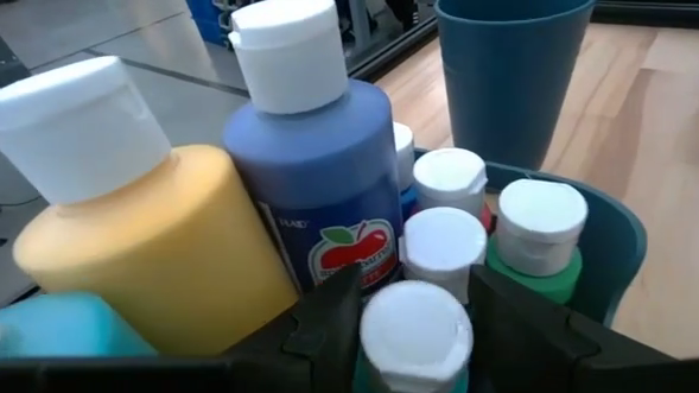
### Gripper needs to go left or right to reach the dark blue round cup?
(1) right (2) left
1

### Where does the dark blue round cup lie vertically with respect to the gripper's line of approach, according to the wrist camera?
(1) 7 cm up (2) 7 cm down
1

